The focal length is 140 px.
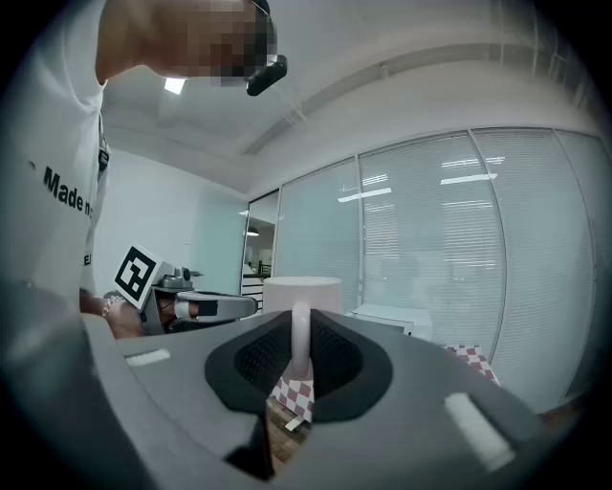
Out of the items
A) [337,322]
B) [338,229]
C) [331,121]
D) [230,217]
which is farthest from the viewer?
[230,217]

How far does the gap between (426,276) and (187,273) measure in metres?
1.18

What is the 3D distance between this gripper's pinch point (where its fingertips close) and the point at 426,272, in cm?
108.0

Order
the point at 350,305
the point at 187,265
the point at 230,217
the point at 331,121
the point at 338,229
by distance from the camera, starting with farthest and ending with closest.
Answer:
1. the point at 230,217
2. the point at 187,265
3. the point at 331,121
4. the point at 338,229
5. the point at 350,305

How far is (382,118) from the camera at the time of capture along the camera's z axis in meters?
1.05

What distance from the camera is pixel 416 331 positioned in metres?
0.52

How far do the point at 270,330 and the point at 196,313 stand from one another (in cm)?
12.5

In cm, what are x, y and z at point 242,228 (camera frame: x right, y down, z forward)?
(-111.6, -26.0, 239.3)

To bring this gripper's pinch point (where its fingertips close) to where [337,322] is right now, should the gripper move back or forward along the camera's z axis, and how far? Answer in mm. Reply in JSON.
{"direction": "back", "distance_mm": 22}

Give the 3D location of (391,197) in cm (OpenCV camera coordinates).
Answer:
(67.0, -35.8, 101.3)

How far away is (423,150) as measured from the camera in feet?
2.79

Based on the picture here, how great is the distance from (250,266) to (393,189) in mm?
2266

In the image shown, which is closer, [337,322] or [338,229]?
[337,322]

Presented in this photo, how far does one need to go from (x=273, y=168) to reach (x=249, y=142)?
74.0 centimetres

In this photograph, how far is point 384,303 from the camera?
0.95m

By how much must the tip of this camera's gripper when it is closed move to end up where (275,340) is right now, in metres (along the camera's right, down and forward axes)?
(-0.013, 0.010, -0.024)

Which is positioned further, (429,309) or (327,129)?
(327,129)

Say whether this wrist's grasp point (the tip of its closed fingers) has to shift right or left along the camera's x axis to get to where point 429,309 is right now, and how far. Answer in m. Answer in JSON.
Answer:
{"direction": "right", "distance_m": 0.830}

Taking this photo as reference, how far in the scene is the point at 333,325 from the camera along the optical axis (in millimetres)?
83

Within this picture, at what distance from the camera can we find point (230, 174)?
7.406 ft

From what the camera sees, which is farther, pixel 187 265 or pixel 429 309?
pixel 187 265

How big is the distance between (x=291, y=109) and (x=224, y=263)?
249.3cm

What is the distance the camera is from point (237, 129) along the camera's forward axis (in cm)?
190.4

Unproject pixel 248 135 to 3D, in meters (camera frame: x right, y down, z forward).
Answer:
(-0.976, -1.809, 1.998)

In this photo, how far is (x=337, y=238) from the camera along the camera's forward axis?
4.175 feet

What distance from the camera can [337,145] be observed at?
1.36 m

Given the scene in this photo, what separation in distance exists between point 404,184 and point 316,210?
32.65 inches
